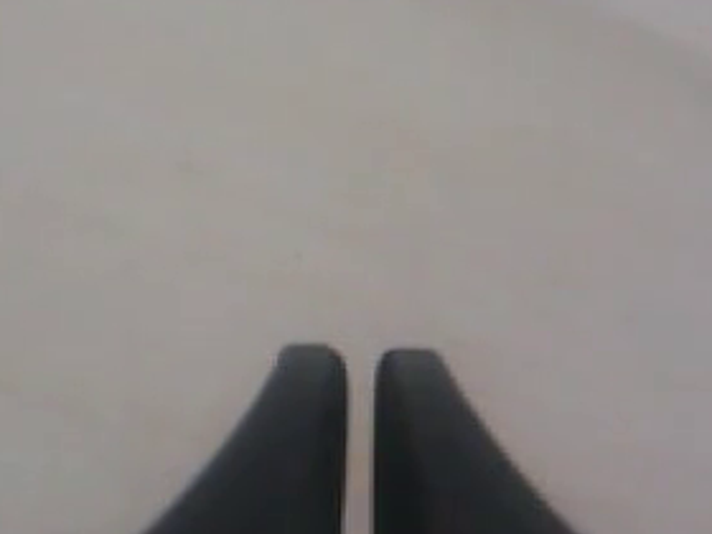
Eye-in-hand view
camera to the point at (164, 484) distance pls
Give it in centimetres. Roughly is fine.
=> The point at (164, 484) lies at roughly 27 centimetres from the camera.
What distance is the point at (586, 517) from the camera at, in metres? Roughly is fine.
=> The distance from the camera to the point at (586, 517) is 0.31 metres.
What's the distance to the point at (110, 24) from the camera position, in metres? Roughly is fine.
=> From where the picture was taken, the point at (110, 24) is about 0.36 metres away.
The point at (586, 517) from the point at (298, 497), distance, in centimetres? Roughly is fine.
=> The 3D distance between the point at (586, 517) and the point at (298, 497) comes to 24 centimetres.
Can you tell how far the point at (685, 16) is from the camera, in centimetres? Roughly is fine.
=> The camera sees the point at (685, 16) at a depth of 54 centimetres.
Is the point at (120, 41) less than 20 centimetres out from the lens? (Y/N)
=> N
